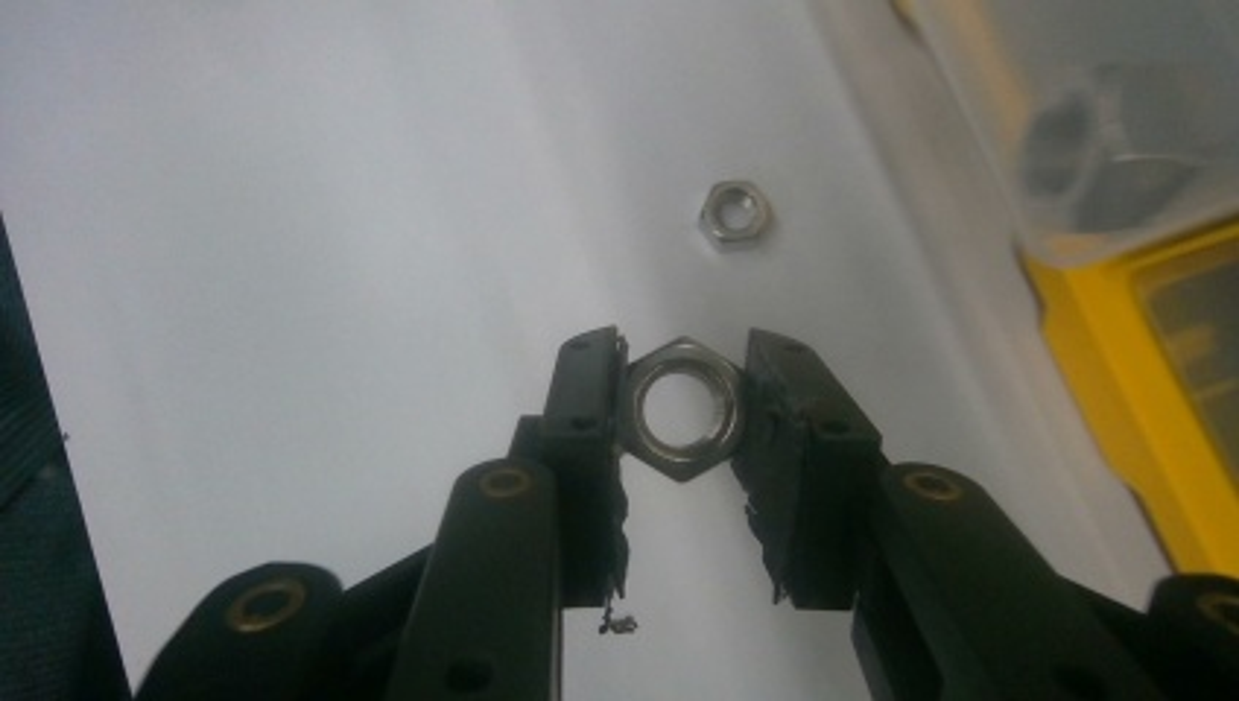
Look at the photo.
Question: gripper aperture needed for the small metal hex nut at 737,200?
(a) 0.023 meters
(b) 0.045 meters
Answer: (a)

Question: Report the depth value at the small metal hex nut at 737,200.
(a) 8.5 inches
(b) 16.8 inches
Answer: (a)

